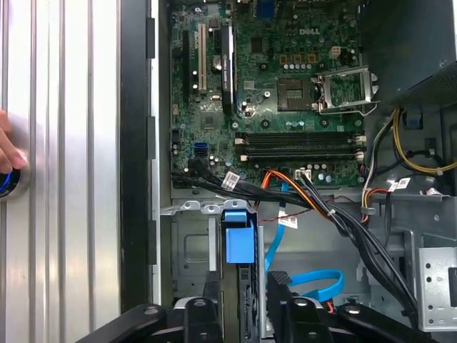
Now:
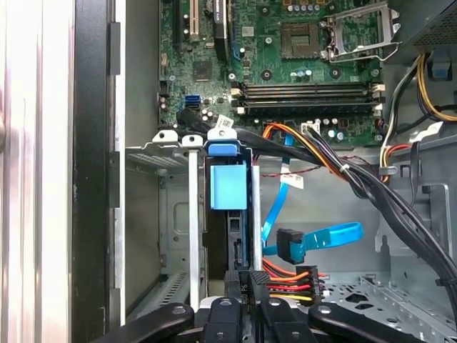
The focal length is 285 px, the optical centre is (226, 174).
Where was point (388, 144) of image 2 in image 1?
[368, 187]
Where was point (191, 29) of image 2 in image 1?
[200, 85]
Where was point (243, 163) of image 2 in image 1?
[251, 226]
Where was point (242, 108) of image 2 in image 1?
[245, 156]
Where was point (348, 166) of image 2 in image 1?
[334, 211]
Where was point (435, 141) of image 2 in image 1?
[405, 195]
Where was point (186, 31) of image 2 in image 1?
[195, 86]
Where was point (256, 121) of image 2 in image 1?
[257, 166]
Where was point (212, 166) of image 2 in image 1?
[227, 229]
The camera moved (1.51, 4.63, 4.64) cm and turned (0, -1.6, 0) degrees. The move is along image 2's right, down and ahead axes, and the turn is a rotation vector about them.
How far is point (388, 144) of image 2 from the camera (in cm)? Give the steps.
In image 1: (368, 187)
Lens distortion: small
Corrected for the turn = (368, 187) rotated by (0, 1.6, 0) degrees = (378, 187)
Parallax in y = 187 - 144 = 43 px
Pixels from centre = 187 - 174 = 13 px
Depth = (focal length * move down - pixels from centre * move ahead) / parallax = (285 * 4.63 - 13 * 4.64) / 43 = (1319.55 - 60.32) / 43 = 1259.23 / 43 = 29.3 cm
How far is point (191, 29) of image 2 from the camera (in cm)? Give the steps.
In image 1: (200, 85)
Lens distortion: small
Corrected for the turn = (200, 85) rotated by (0, 1.6, 0) degrees = (208, 85)
Parallax in y = 85 - 29 = 56 px
Pixels from centre = 85 - 174 = -89 px
Depth = (focal length * move down - pixels from centre * move ahead) / parallax = (285 * 4.63 - (-89) * 4.64) / 56 = (1319.55 - (-412.96)) / 56 = 1732.51 / 56 = 30.9 cm
